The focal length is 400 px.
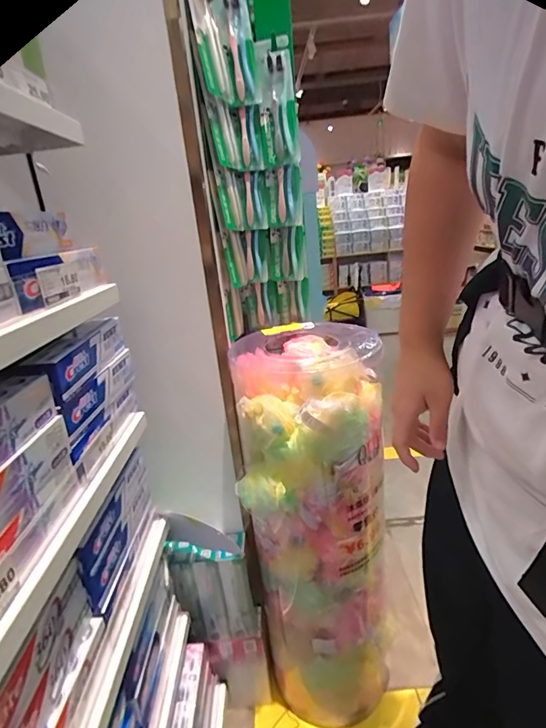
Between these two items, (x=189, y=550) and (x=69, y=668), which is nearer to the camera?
(x=69, y=668)

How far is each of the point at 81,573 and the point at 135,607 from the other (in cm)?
16.4

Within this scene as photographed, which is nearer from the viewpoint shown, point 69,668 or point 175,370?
point 69,668

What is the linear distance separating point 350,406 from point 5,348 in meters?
0.508

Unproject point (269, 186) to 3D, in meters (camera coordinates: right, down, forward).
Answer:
(-0.007, -0.370, 0.837)

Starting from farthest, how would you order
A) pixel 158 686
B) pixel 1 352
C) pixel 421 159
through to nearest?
pixel 158 686 > pixel 421 159 > pixel 1 352

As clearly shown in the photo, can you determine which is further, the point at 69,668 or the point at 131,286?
the point at 131,286

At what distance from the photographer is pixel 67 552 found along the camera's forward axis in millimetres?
455

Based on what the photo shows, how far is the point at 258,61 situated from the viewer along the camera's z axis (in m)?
0.769

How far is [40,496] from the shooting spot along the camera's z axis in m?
0.425

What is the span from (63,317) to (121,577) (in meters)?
0.395

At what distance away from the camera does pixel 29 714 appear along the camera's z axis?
398mm

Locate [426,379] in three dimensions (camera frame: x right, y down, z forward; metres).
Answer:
(0.184, 0.019, 0.488)

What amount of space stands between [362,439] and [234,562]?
1.334ft

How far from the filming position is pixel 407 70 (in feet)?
1.164

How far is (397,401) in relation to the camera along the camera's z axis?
509 millimetres

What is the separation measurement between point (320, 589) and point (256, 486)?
0.261m

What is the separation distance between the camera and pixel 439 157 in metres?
0.440

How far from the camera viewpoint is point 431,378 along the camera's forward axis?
0.487m

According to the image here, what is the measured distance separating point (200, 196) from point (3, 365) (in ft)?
1.587

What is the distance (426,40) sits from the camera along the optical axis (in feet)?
1.096

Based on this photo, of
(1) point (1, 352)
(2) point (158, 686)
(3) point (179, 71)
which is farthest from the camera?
(2) point (158, 686)

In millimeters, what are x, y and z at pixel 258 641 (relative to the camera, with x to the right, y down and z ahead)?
(-34, 647, 960)
